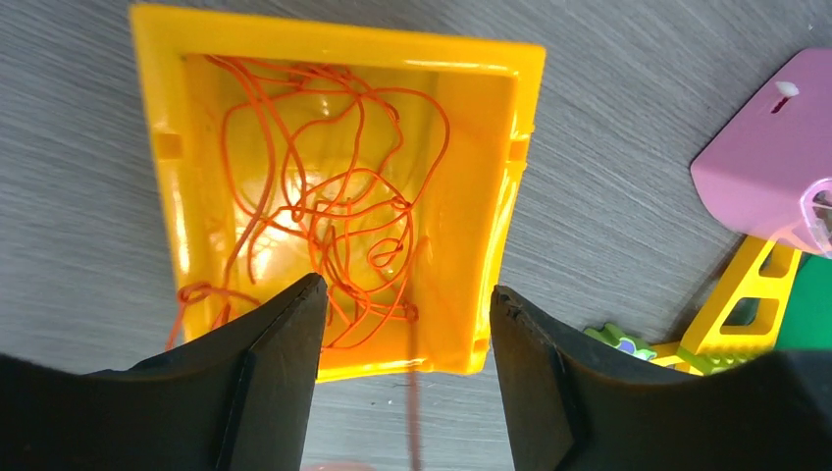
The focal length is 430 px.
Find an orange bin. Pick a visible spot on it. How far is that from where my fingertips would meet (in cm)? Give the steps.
Where the fingertips would meet: at (406, 288), depth ≈ 14.9 cm
Orange bin: at (495, 216), depth ≈ 16.1 cm
Ahead = object depth - fingertip depth = 16.1 - 14.9 = 1.2 cm
Right of the fingertips ≈ 3.3 cm
Down from the fingertips ≈ -2.6 cm
Distance = √(ahead² + right² + down²) = √(1.2² + 3.3² + (-2.6)²) = 4.4 cm
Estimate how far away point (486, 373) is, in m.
0.318
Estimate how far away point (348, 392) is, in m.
0.285
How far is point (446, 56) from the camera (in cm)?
12.8
